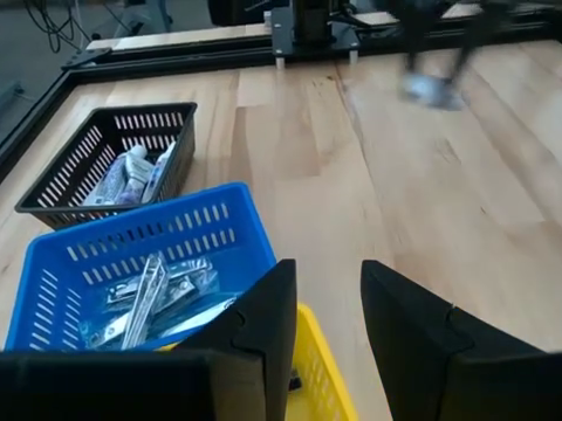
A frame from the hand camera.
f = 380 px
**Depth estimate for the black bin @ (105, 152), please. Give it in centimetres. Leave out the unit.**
40.1

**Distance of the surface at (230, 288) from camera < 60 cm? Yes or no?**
yes

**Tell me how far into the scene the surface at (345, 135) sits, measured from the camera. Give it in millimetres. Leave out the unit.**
415

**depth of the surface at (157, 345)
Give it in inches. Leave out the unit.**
8.2

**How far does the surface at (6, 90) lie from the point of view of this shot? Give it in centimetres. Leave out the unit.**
249.9

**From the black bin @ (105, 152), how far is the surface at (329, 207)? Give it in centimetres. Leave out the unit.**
24.1

